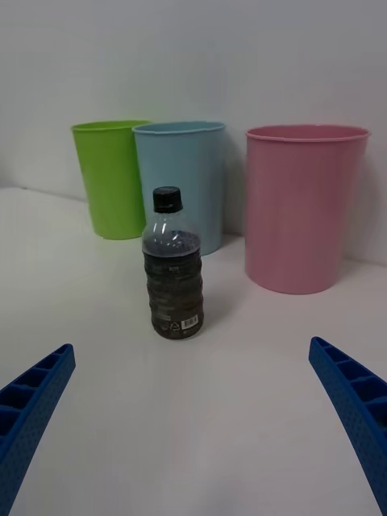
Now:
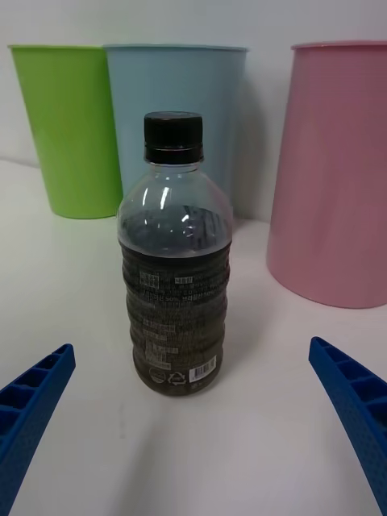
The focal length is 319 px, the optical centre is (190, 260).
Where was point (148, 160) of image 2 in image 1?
[155, 211]
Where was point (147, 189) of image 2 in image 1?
[155, 224]
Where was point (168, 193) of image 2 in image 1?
[165, 226]
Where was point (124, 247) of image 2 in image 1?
[145, 254]
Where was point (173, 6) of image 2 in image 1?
[178, 92]
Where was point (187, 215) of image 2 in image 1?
[175, 236]
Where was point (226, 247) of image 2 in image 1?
[196, 251]
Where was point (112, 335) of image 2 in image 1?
[139, 310]
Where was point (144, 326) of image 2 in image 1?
[155, 295]
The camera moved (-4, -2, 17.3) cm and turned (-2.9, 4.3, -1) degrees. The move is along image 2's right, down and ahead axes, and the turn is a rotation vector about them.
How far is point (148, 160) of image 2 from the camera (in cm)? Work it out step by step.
In image 1: (155, 211)
Lens distortion: small
Corrected for the turn = (155, 211) rotated by (2.9, -4.3, 1) degrees = (131, 193)
Disparity in y = 193 - 160 = 33 px
Pixels from centre = 193 - 260 = -67 px
Depth = (focal length * move down - pixels from centre * move ahead) / disparity = (319 * (-2) - (-67) * 17.3) / 33 = (-638 - (-1159.1)) / 33 = 521.1 / 33 = 15.8 cm
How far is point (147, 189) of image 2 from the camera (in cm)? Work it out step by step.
In image 1: (155, 224)
Lens distortion: small
Corrected for the turn = (155, 224) rotated by (2.9, -4.3, 1) degrees = (131, 206)
Disparity in y = 206 - 189 = 17 px
Pixels from centre = 206 - 260 = -54 px
Depth = (focal length * move down - pixels from centre * move ahead) / disparity = (319 * (-2) - (-54) * 17.3) / 17 = (-638 - (-934.2)) / 17 = 296.2 / 17 = 17.4 cm
